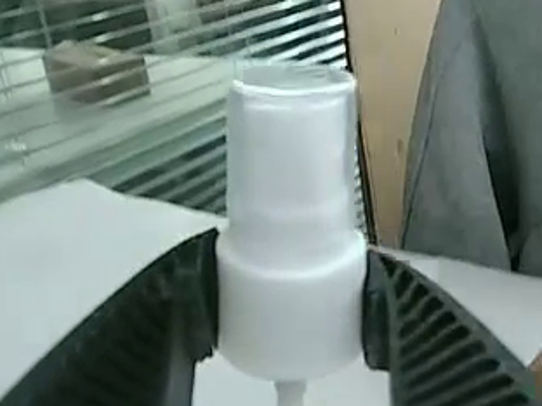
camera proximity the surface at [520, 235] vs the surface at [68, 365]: The surface at [68, 365].
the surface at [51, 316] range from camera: 54.3 cm.
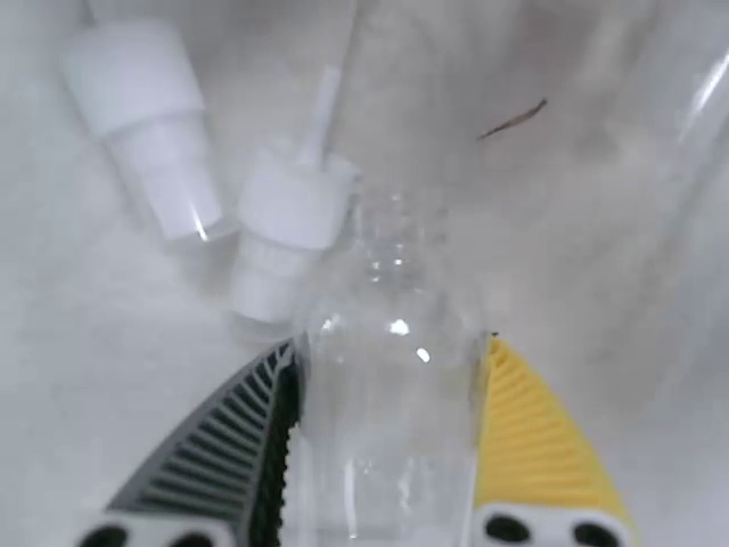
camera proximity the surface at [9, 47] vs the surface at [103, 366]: The surface at [9, 47].
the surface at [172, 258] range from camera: 12.8 cm.
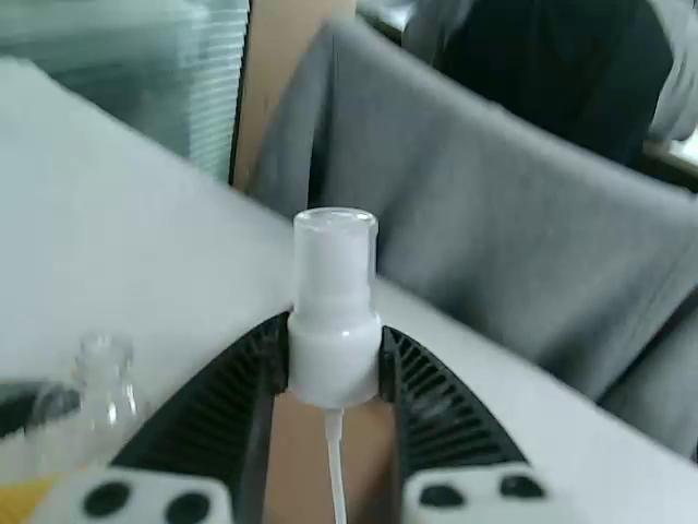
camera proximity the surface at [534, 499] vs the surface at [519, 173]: The surface at [534, 499].
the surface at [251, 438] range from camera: 9.0 cm.
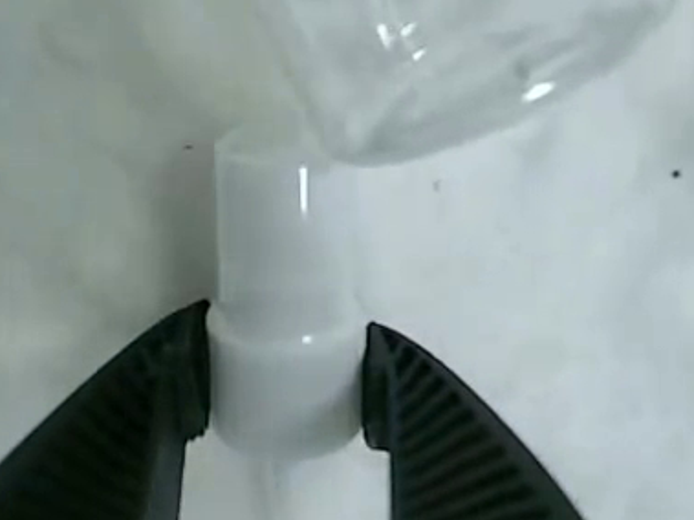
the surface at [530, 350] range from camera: 13.7 cm.
